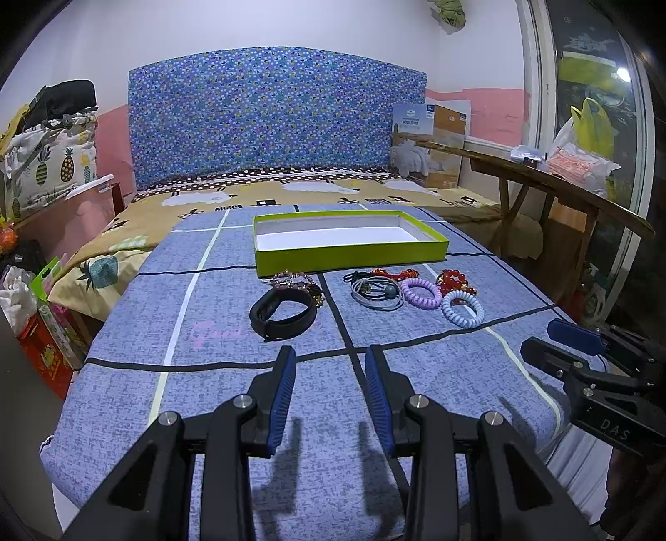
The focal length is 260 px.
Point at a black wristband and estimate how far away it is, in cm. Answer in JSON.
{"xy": [281, 329], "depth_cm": 21.4}
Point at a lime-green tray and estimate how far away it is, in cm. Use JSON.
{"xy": [324, 239], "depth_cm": 40.6}
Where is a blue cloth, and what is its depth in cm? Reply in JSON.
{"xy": [329, 481], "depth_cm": 11.3}
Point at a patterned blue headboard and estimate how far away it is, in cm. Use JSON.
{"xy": [237, 110], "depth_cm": 114.2}
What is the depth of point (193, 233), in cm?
41.7
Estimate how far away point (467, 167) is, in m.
1.327
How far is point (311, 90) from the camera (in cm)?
120.4
